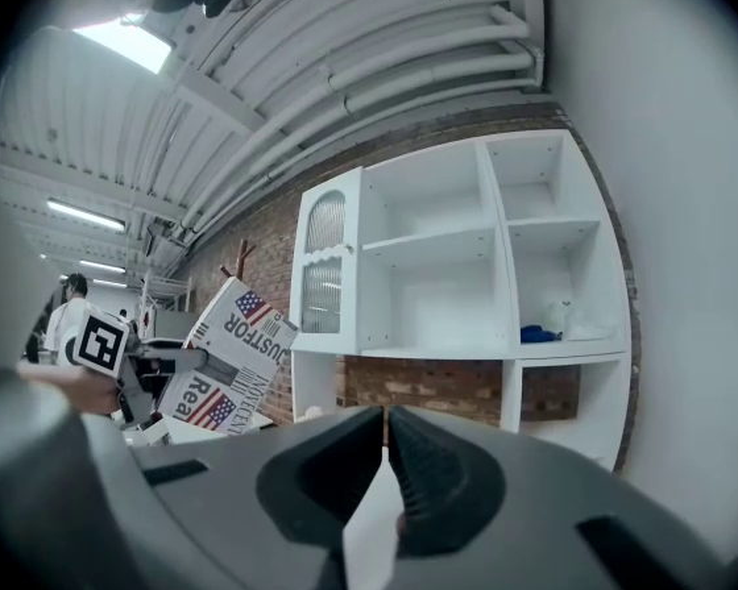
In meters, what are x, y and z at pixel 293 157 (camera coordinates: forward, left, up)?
(1.247, 0.552, 0.986)

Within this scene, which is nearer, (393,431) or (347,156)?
(393,431)

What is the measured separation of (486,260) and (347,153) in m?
1.17

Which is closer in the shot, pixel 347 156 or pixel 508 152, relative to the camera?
pixel 508 152

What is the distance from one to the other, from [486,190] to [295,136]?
124.0 centimetres

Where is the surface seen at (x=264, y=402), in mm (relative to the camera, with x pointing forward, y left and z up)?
(1203, 742, -734)

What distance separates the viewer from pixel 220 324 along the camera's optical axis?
28.2 cm

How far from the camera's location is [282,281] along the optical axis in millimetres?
1263

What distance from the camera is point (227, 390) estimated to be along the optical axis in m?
0.28

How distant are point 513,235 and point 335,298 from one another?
0.54 m

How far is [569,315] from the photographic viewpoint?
379 millimetres

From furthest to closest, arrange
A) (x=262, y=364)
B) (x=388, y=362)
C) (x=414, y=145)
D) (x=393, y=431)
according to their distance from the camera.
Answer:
1. (x=414, y=145)
2. (x=388, y=362)
3. (x=262, y=364)
4. (x=393, y=431)

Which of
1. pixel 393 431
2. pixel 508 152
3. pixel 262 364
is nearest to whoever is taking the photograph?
pixel 393 431

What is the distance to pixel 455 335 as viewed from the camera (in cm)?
64.3

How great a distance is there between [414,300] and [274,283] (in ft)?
3.28

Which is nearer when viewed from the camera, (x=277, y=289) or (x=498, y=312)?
(x=498, y=312)

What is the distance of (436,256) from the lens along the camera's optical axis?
0.63 m

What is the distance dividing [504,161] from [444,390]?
859 millimetres

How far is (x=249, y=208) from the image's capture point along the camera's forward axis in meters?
1.78

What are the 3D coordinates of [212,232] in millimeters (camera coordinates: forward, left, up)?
(2294, 2105, 858)

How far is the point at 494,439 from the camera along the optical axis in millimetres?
54

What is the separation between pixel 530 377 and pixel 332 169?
5.179 feet

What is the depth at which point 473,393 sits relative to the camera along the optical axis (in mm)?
634
